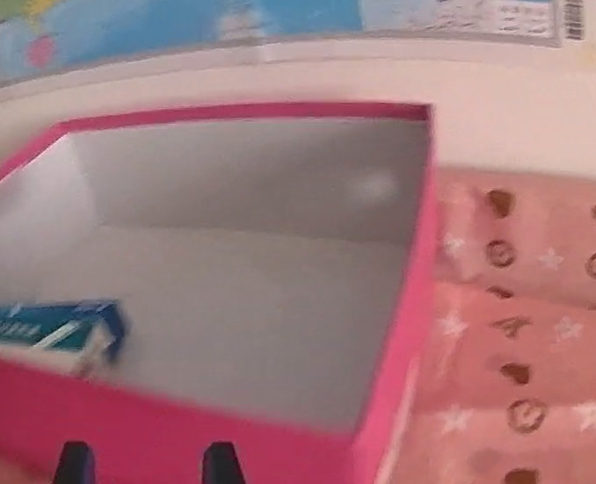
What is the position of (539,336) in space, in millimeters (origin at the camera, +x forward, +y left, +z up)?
(309, -152, -51)

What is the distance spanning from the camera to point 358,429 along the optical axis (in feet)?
0.457

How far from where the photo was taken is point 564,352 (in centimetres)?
29.4

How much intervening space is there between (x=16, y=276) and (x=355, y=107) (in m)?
0.271

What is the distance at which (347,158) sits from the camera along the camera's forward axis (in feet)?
1.172

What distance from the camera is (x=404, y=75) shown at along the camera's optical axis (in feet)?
1.173

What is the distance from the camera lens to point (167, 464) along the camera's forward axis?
17.9 cm

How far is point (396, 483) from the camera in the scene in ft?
0.763

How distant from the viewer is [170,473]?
18.3 cm

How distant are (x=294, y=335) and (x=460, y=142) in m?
0.181

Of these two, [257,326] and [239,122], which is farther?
[239,122]

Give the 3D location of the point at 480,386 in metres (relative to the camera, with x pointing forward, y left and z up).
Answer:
(0.278, -0.103, -0.073)

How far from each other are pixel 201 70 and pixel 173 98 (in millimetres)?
36

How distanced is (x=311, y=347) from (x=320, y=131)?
0.139m

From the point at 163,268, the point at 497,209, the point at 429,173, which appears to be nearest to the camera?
the point at 429,173

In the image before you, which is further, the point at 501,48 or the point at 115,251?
the point at 115,251

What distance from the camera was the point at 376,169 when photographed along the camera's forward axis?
1.163 feet

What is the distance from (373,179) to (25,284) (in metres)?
0.266

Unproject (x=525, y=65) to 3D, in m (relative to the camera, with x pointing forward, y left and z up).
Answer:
(0.327, -0.157, 0.119)

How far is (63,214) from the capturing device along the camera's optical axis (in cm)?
41.4

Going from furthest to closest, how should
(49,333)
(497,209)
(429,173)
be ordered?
1. (497,209)
2. (49,333)
3. (429,173)

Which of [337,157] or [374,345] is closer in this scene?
[374,345]

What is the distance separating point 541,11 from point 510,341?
8.12 inches
